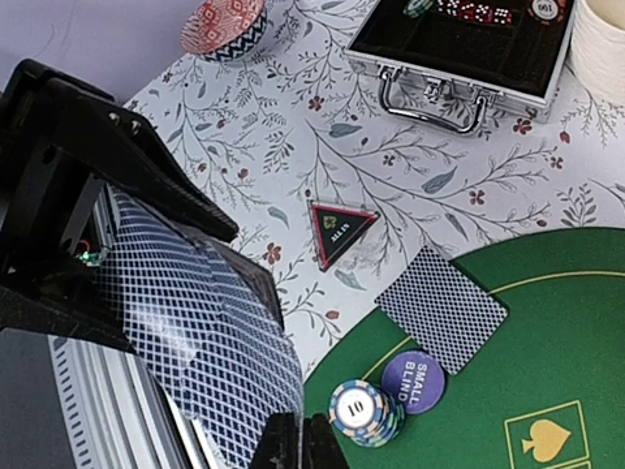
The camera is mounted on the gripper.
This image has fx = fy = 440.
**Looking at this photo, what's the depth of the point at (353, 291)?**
Looking through the camera, the point at (353, 291) is about 35.6 cm away.

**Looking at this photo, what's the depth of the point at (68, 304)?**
Looking through the camera, the point at (68, 304) is about 15.2 cm away.

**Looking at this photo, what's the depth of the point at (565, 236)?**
Looking through the camera, the point at (565, 236) is about 30.1 cm away.

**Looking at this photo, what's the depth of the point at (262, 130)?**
Looking through the camera, the point at (262, 130) is about 45.7 cm away.

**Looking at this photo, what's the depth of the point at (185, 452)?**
Looking through the camera, the point at (185, 452) is about 36.2 cm away.

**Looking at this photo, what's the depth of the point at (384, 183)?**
Looking through the camera, the point at (384, 183) is about 38.0 cm away.

